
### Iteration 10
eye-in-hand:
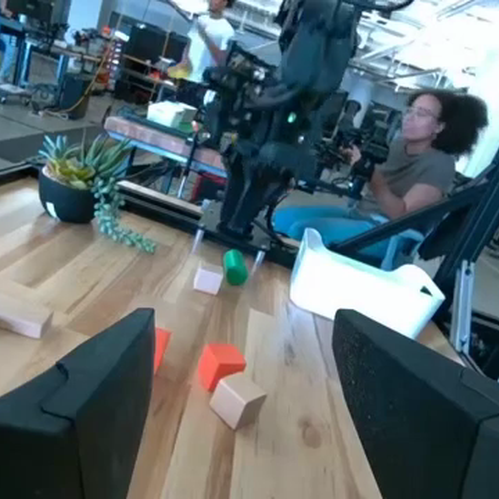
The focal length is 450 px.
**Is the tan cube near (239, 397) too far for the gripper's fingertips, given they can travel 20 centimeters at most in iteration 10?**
yep


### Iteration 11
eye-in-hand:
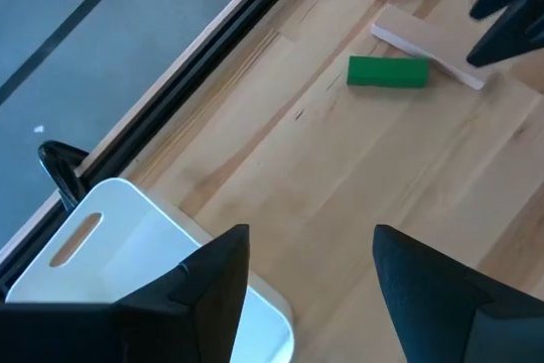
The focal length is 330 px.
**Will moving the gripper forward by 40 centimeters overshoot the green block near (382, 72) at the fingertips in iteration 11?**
yep

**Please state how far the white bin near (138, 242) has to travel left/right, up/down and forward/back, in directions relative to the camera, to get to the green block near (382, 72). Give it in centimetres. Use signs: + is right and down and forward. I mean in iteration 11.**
(23.9, -16.6, -1.0)

